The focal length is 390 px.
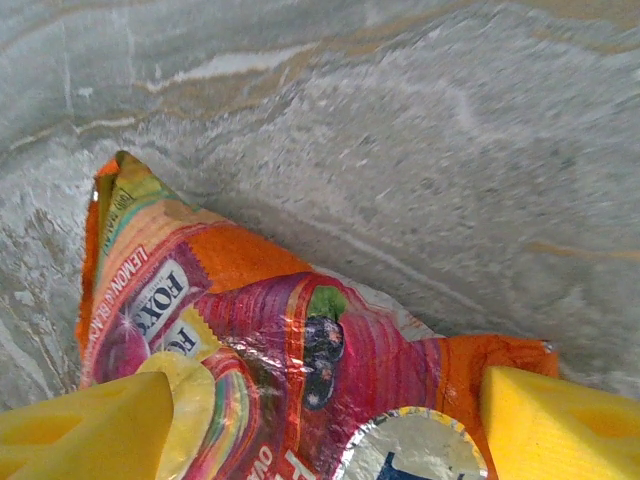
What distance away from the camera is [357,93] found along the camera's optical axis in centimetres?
11.6

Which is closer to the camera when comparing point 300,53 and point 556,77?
point 556,77

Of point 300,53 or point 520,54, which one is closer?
point 520,54

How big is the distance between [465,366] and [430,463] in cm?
2.3

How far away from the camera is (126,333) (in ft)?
0.40

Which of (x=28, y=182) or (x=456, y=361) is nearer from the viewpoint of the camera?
(x=456, y=361)

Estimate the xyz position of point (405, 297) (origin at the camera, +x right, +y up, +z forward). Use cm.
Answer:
(2.5, -1.7, 11.8)

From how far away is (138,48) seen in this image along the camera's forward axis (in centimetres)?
14.9

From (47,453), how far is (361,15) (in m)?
0.12

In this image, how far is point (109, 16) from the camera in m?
0.15

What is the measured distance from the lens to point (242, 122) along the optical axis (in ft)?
0.44

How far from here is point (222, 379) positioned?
0.11m

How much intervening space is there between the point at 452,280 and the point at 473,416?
0.04 metres

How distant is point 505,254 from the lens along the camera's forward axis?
105 millimetres

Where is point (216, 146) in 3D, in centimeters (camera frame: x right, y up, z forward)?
(-3.7, 3.4, 13.9)

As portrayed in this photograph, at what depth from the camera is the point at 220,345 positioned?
0.349 ft

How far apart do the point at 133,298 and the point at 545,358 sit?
0.370ft

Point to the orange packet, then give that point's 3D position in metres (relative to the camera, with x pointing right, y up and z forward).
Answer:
(300, 350), at (-0.005, -0.028, 0.098)
